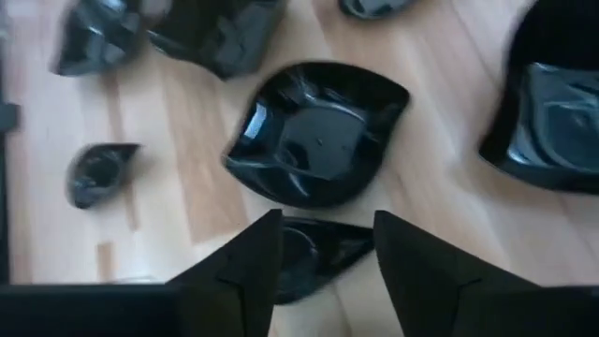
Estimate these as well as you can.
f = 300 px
How far does the small teardrop dish @ (314,251) sit from the larger leaf-shaped dish @ (314,131)? 0.066 m
Next, the distance between pixel (192,189) and pixel (135,212). 0.053 m
How far back from the lens is the small teardrop dish @ (314,251)? 0.163 m
What is the distance between the camera and pixel (521,177)? 0.127 m
Say the depth of pixel (192,189). 0.216 m
